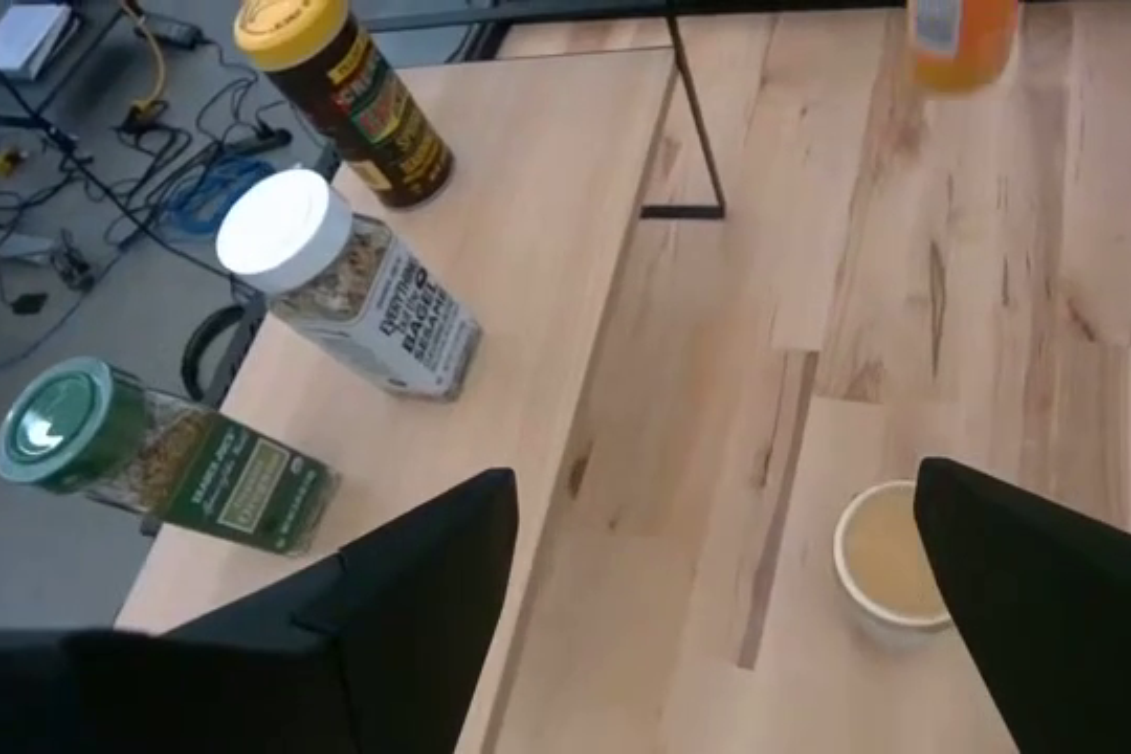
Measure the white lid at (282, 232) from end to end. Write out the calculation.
Real size ≈ 4.2 cm
Edges: (237, 274), (330, 189)
Apparent size = √((330 − 237)² + (274 − 189)²) = 126 px
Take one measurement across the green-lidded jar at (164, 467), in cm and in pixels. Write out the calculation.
Real size ≈ 4.1 cm
Edges: (152, 515), (183, 398)
Apparent size = √((183 − 152)² + (515 − 398)²) = 121 px
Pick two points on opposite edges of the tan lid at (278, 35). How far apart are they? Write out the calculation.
Real size ≈ 4.3 cm
Edges: (235, 35), (336, 35)
Apparent size = 336 − 235 = 101 px
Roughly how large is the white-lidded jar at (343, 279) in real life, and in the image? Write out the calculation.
Real size ≈ 10.9 cm
Edges: (238, 201), (465, 370)
Apparent size = √((465 − 238)² + (370 − 201)²) = 283 px
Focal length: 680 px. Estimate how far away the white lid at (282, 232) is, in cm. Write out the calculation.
Distance = focal length × real size / apparent size = 680 × 4.2 / 126 = 22.7 cm
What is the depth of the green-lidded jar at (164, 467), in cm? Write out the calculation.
Distance = focal length × real size / apparent size = 680 × 4.1 / 121 = 23.0 cm
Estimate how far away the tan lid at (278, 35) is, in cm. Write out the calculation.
Distance = focal length × real size / apparent size = 680 × 4.3 / 101 = 29.0 cm
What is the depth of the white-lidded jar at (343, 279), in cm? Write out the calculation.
Distance = focal length × real size / apparent size = 680 × 10.9 / 283 = 26.2 cm
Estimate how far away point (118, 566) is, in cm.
141.0
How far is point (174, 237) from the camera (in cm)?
184.4
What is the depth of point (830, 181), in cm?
49.2
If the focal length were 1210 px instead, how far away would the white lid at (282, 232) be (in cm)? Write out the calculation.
Distance = focal length × real size / apparent size = 1210 × 4.2 / 126 = 40.3 cm
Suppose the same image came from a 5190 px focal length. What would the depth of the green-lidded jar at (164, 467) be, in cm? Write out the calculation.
Distance = focal length × real size / apparent size = 5190 × 4.1 / 121 = 175.9 cm
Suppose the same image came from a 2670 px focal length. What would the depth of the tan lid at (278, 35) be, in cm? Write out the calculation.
Distance = focal length × real size / apparent size = 2670 × 4.3 / 101 = 113.7 cm
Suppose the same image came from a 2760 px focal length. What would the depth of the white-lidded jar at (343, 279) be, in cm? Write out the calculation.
Distance = focal length × real size / apparent size = 2760 × 10.9 / 283 = 106.3 cm
